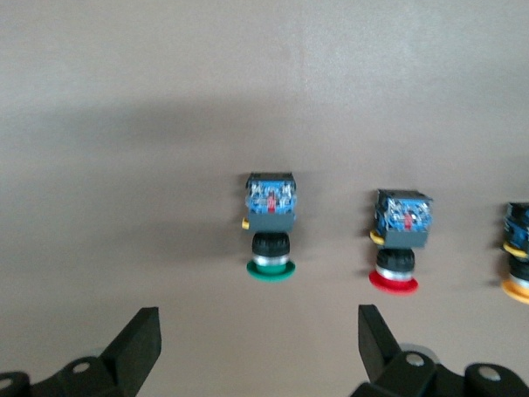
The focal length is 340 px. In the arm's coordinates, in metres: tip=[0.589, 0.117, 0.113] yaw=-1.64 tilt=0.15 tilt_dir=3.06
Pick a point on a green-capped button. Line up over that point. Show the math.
Green-capped button: pixel (271, 231)
Going straight down, the gripper lands at: (265, 237)
Error right in the picture ≈ 0.005 m
Error up in the picture ≈ 0.002 m
Picture right, in the arm's axes = (cos(yaw), sin(yaw)) = (cos(-1.64), sin(-1.64)) = (-0.069, -0.998)
Picture up, in the arm's axes = (-sin(yaw), cos(yaw)) = (0.998, -0.069)
Move = error right × picture right + error up × picture up = 0.005 × (-0.069, -0.998) + 0.002 × (0.998, -0.069) = (0.002, -0.005) m
Target = tip + move = (0.589, 0.117) + (0.002, -0.005) = (0.591, 0.112) m
Distance to move = √(0.002² + (-0.005)²) = 0.005 m
Lined up before moving (within 0.02 m)? 0.005 < 0.02, so yes
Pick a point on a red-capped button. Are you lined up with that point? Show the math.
Red-capped button: pixel (396, 240)
Going straight down, the gripper lands at: (265, 237)
Error right in the picture ≈ 0.097 m
Error up in the picture ≈ -0.003 m
Picture right, in the arm's axes = (cos(yaw), sin(yaw)) = (cos(-1.64), sin(-1.64)) = (-0.069, -0.998)
Picture up, in the arm's axes = (-sin(yaw), cos(yaw)) = (0.998, -0.069)
Move = error right × picture right + error up × picture up = 0.097 × (-0.069, -0.998) + (-0.003) × (0.998, -0.069) = (-0.010, -0.097) m
Target = tip + move = (0.589, 0.117) + (-0.010, -0.097) = (0.579, 0.020) m
Distance to move = √((-0.010)² + (-0.097)²) = 0.098 m
Lined up (within 0.02 m)? 0.098 ≥ 0.02, so no
